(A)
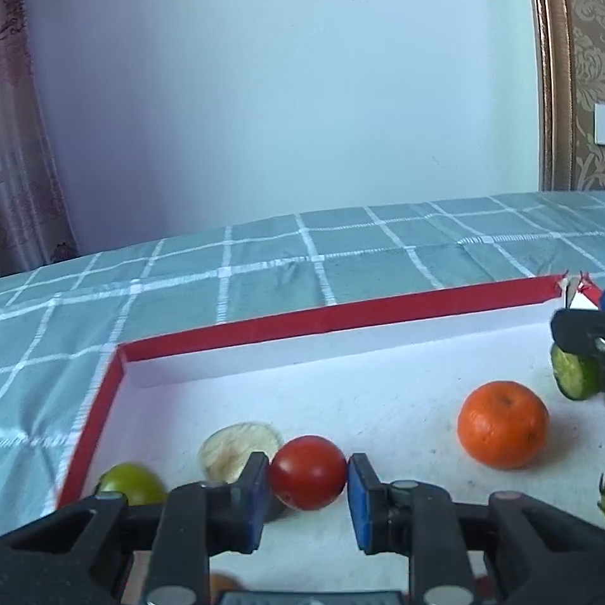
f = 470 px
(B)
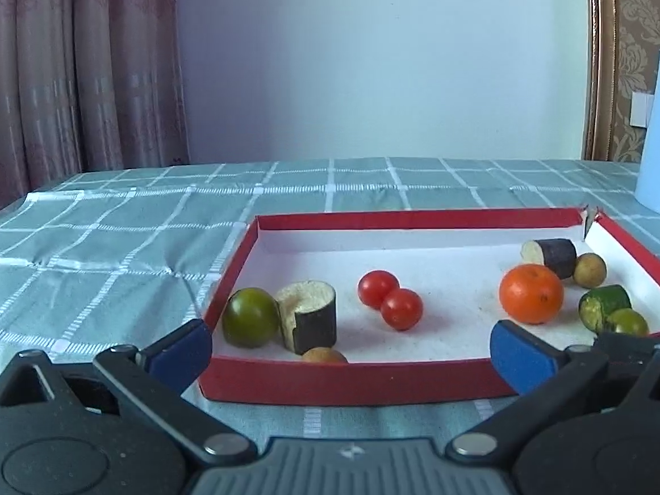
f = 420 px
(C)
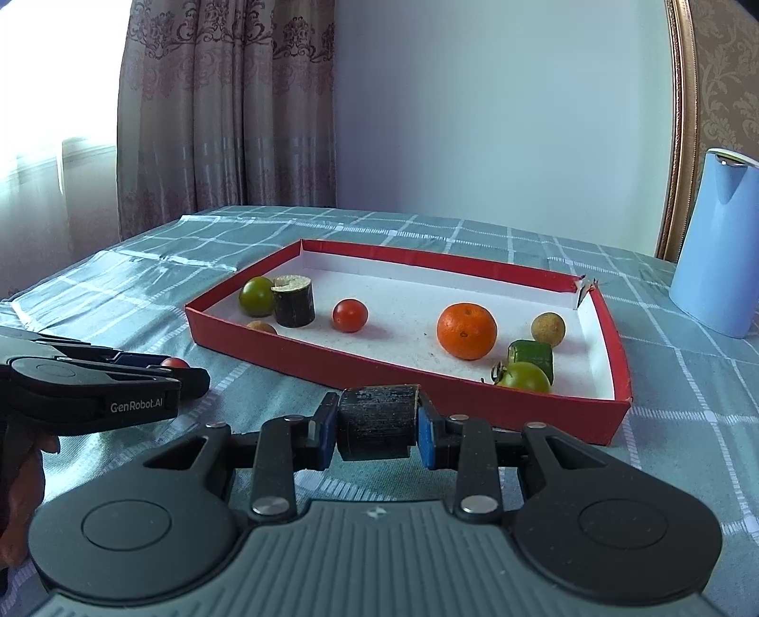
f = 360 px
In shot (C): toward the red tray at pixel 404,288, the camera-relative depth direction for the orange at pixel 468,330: farther
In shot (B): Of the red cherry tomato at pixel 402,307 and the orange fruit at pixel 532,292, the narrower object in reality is the red cherry tomato.
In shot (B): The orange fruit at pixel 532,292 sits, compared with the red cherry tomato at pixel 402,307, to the right in the photo.
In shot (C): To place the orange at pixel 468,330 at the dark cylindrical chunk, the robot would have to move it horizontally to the left in the image.
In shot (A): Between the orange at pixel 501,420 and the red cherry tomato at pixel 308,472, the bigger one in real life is the orange.
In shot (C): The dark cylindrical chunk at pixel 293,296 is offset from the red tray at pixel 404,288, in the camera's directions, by 10cm left, 1cm down and 8cm back.
